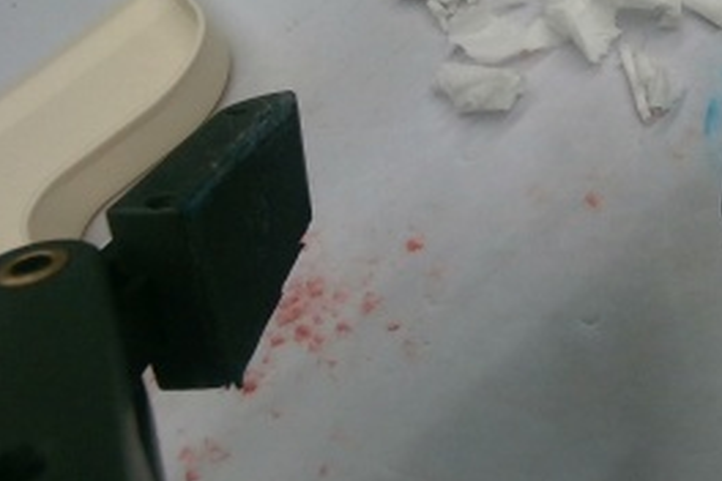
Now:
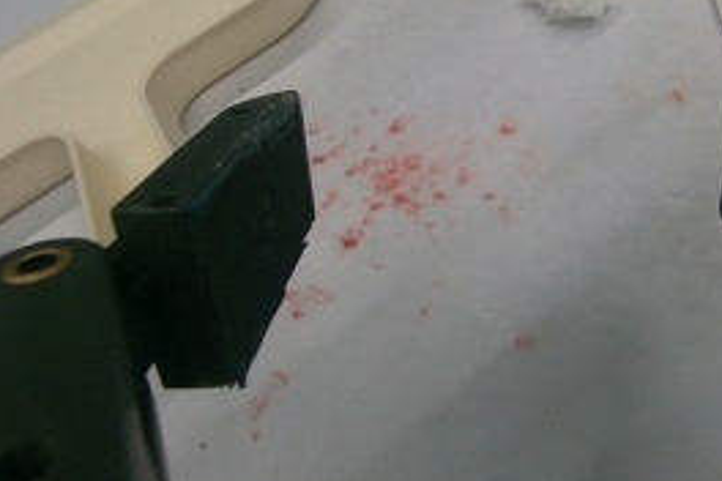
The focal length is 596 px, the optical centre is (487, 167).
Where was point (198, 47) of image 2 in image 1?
[91, 166]
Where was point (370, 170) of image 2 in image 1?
hidden
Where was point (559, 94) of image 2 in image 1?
[468, 200]
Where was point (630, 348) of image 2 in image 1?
out of view
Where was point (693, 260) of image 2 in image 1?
[605, 402]
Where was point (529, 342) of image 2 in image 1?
out of view
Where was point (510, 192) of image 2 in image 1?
[415, 322]
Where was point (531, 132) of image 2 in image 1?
[439, 248]
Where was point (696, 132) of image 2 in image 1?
[610, 244]
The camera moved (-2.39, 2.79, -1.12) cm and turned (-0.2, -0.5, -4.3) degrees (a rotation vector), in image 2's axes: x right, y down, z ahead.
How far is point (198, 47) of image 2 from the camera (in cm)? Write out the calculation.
In image 1: (91, 166)
Lens distortion: small
With the camera's turn undone = (91, 166) rotated by (0.2, 0.5, 4.3) degrees = (100, 135)
Shift in x = 100 - 198 = -98 px
Pixels from centre = 100 - 487 = -387 px
Depth = (focal length · move right - pixels from centre · move ahead) / shift = (596 · (-2.39) - (-387) · (-1.12)) / (-98) = (-1424.44 - 433.44) / (-98) = -1857.88 / (-98) = 19.0 cm
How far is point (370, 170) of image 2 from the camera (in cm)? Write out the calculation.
In image 1: hidden, so can't triangulate
Depth by eye ≈ 16.4 cm
